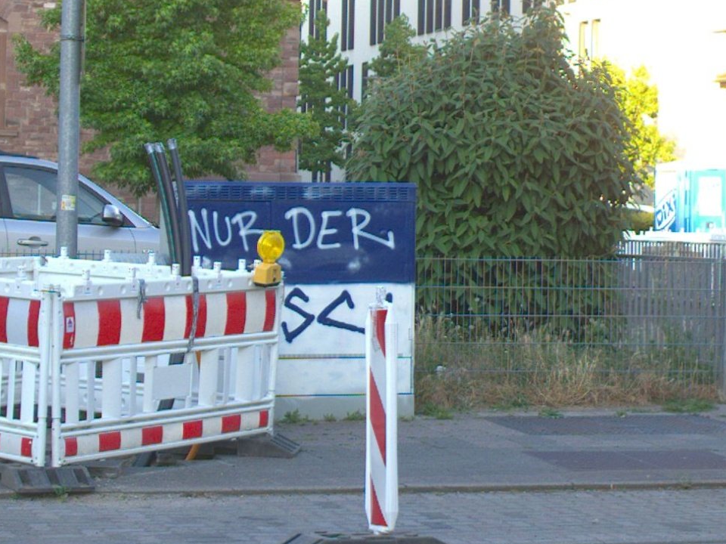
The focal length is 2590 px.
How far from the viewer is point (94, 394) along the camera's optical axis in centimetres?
1412

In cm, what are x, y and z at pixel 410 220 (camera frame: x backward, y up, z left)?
(-1785, 35, -33)

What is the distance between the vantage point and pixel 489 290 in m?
20.5

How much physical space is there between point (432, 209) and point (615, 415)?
1.88m

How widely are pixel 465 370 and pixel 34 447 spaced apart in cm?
502

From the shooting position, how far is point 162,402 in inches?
576

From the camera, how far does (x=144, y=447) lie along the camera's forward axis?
15908 millimetres

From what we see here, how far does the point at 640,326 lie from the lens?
68.3 feet

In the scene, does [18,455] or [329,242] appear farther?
[329,242]

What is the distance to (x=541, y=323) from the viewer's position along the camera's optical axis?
20472 mm

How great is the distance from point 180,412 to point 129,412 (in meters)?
0.48

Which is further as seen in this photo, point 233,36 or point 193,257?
point 233,36

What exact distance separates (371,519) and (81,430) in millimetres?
1725

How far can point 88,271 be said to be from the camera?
55.8 feet

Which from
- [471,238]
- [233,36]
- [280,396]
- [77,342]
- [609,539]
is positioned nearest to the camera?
[609,539]

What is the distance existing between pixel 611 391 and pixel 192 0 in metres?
28.2

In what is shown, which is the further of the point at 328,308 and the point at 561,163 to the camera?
the point at 561,163

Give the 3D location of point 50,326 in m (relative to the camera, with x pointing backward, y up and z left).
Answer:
(-14.05, -0.30, 1.70)

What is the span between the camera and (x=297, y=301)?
611 inches

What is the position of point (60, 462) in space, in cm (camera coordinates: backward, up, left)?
(-1391, -102, 162)

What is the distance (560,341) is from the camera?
19487 millimetres

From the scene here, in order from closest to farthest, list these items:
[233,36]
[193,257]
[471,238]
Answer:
1. [193,257]
2. [471,238]
3. [233,36]

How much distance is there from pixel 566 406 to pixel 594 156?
3.16 meters
